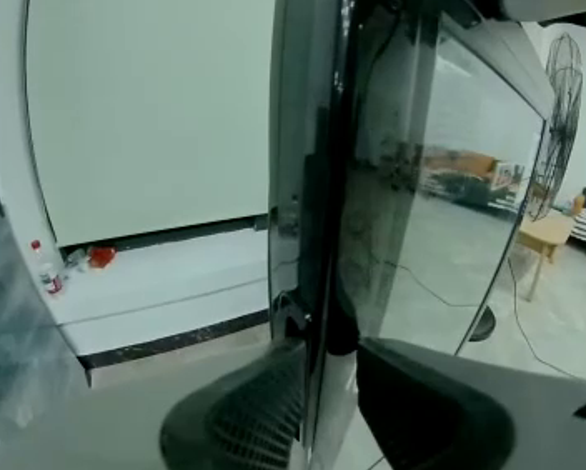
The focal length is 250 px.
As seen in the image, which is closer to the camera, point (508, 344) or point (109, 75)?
point (109, 75)

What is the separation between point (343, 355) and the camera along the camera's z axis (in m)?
0.10

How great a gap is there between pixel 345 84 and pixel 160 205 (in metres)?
1.08

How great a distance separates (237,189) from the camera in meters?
1.09

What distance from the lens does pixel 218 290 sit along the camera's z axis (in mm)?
1059

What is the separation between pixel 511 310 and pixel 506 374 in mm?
1796

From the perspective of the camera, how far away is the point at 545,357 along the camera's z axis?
0.90m

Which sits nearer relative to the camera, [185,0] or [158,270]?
[185,0]

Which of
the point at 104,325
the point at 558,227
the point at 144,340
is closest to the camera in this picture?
the point at 104,325

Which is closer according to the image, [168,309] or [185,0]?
[185,0]

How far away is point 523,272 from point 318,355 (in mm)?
2263

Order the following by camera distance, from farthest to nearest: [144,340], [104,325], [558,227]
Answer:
[558,227], [144,340], [104,325]

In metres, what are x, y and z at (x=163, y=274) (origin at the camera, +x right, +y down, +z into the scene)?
(-0.530, 0.164, 0.999)

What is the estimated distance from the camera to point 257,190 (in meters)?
1.13

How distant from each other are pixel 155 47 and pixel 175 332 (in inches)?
44.51

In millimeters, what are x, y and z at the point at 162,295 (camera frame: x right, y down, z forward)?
(-522, 245, 963)

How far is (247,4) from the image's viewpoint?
29.24 inches

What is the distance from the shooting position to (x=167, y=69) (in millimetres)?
765

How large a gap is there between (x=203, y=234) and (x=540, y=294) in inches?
87.75

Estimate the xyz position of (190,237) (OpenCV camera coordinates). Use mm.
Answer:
(-498, 16, 1206)

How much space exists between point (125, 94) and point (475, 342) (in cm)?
190.5

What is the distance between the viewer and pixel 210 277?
1.02 m

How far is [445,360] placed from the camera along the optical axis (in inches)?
2.74
